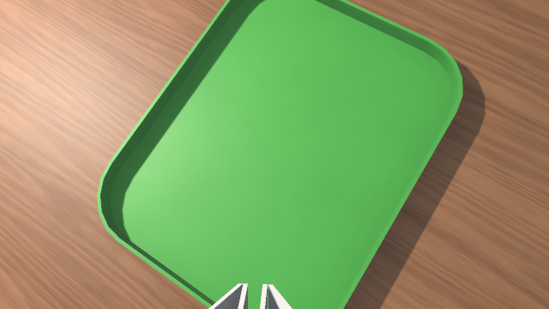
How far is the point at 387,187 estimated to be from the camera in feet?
1.173

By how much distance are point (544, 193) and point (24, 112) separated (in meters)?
0.477

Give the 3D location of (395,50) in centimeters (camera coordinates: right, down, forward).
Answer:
(11.0, -9.5, 39.0)

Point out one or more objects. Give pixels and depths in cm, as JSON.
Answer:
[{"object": "tray", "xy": [280, 151], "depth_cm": 37.7}]

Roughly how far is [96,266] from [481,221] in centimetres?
32.6

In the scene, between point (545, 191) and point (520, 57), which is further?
point (520, 57)

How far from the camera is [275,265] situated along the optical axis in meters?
0.351

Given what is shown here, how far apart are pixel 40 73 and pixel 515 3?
1.521 ft

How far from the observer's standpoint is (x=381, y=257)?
34.6 cm

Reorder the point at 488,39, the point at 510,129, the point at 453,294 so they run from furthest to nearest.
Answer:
the point at 488,39
the point at 510,129
the point at 453,294

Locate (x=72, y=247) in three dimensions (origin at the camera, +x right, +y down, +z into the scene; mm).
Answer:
(-179, 83, 380)

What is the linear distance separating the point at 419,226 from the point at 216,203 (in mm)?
170

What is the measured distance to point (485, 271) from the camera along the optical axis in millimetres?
333

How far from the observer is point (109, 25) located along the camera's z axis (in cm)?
44.0

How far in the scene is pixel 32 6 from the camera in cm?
45.9

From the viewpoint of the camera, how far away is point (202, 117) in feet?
1.298

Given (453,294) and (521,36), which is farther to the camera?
(521,36)

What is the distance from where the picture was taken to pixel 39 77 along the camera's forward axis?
43.3 centimetres
